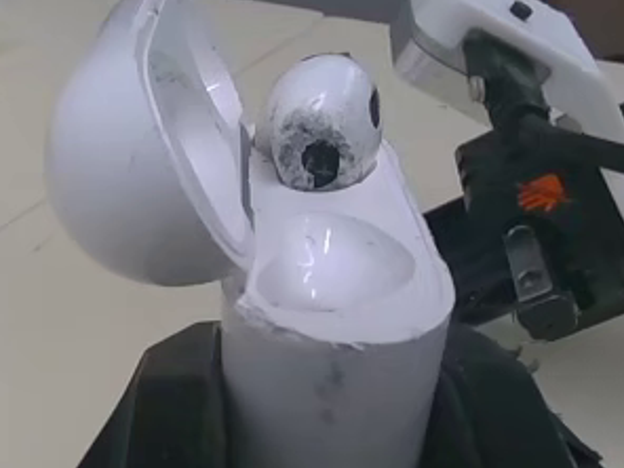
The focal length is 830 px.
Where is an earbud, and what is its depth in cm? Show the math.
Location: (321, 125)
Edge pixels: (264, 123), (380, 123)
Size in pixels = 380 - 264 = 116 px
Real size ≈ 1.1 cm
Distance from the camera = focal length × real size / size in pixels = 830 × 1.1 / 116 = 7.9 cm
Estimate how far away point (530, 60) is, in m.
0.19
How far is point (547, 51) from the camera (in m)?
0.19
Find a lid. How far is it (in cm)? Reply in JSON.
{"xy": [148, 142], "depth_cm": 6.5}
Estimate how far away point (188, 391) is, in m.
0.07
